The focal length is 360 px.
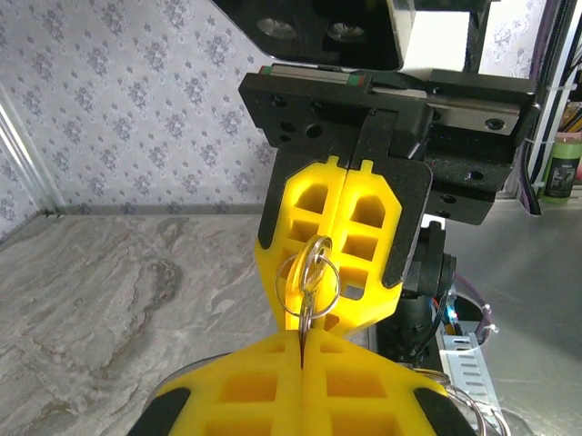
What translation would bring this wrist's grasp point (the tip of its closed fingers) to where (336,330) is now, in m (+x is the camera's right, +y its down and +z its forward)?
(0.012, 0.000, 0.020)

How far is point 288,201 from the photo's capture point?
0.120 meters

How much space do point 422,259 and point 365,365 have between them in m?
0.302

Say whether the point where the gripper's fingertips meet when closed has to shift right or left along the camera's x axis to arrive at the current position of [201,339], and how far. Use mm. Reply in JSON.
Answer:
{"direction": "left", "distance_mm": 124}

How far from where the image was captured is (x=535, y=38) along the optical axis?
1.772 feet

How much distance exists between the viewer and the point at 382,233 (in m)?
0.109

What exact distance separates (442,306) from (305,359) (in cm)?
36.9

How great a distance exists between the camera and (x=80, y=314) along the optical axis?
0.520 metres

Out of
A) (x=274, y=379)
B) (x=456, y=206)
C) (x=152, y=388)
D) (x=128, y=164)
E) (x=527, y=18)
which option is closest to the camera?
(x=274, y=379)

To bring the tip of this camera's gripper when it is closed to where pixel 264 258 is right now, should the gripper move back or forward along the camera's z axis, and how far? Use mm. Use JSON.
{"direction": "forward", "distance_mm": 29}

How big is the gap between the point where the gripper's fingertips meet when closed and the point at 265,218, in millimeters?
47

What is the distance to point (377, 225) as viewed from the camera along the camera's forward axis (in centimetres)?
11.5

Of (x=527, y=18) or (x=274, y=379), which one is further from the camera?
(x=527, y=18)

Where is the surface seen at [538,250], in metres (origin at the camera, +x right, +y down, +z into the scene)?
(0.373, 0.049, 0.542)

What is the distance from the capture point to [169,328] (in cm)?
48.4

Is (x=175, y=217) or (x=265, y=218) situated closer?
(x=265, y=218)

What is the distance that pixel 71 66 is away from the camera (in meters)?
0.663

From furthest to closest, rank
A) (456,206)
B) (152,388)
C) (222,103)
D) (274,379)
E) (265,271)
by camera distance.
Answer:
(222,103), (152,388), (456,206), (265,271), (274,379)

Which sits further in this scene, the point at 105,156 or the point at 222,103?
the point at 105,156

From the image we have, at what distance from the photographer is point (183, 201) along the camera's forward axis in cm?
80.5

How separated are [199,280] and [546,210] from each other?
1.999 ft

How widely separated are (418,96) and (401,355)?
360 millimetres

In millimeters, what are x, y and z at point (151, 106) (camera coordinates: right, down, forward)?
(-279, -217, 689)

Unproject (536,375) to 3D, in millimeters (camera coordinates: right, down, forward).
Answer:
(262, 170, 382)

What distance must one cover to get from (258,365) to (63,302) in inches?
23.43

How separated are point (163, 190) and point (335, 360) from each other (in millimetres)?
789

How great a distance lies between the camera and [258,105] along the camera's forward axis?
136 millimetres
